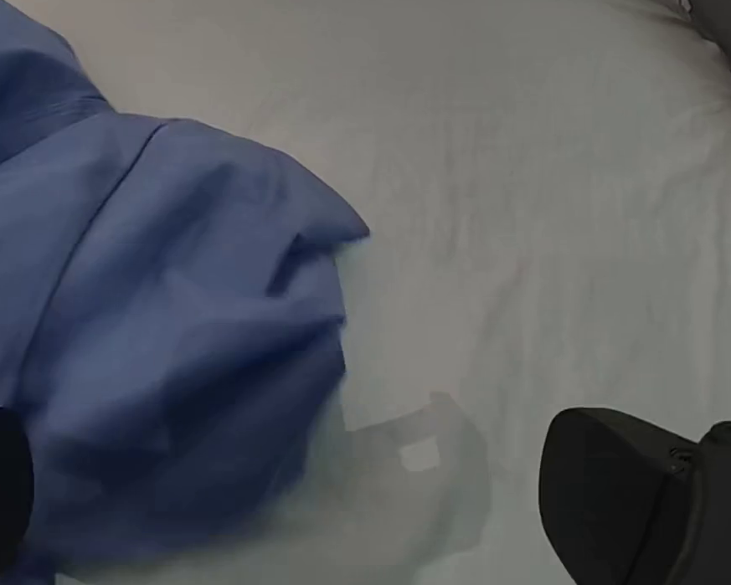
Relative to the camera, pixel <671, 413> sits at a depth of 23.7 cm.
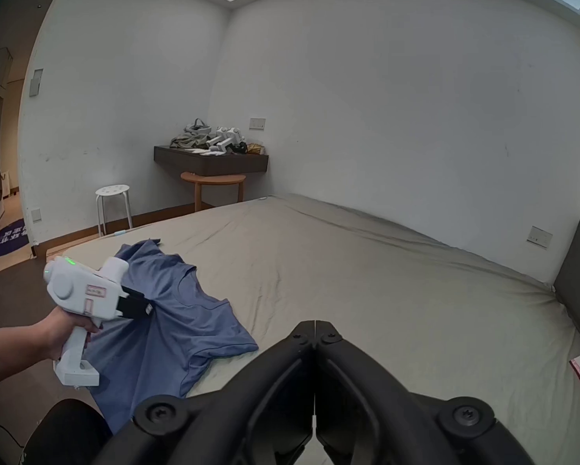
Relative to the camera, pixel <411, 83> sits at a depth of 97.8 cm.
